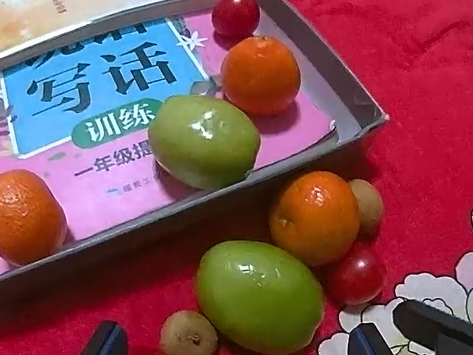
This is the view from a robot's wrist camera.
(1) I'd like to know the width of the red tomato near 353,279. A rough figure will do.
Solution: about 28 mm
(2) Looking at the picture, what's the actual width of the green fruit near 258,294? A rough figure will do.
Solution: about 53 mm
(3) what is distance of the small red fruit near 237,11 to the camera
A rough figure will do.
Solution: about 213 mm
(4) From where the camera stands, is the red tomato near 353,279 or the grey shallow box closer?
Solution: the red tomato
